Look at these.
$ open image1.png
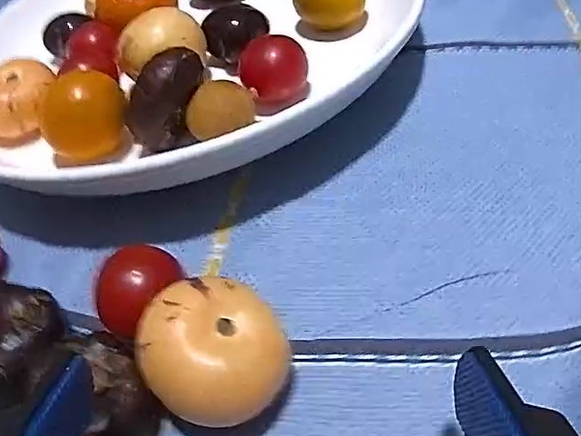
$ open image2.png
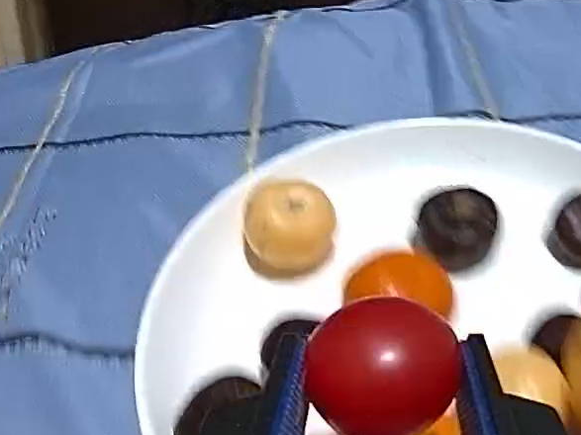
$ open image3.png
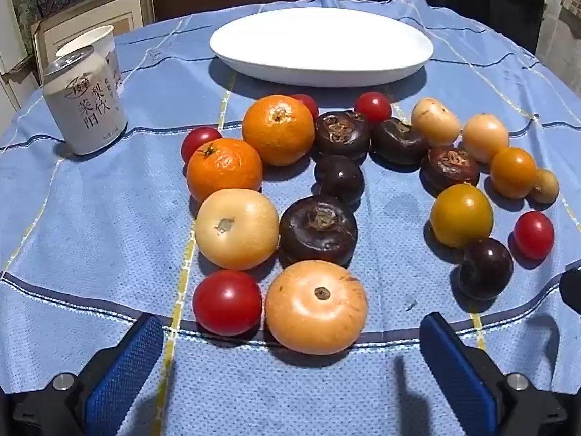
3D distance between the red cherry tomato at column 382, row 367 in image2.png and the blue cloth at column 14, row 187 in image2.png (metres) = 0.337
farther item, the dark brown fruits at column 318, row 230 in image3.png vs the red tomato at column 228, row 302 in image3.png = dark brown fruits
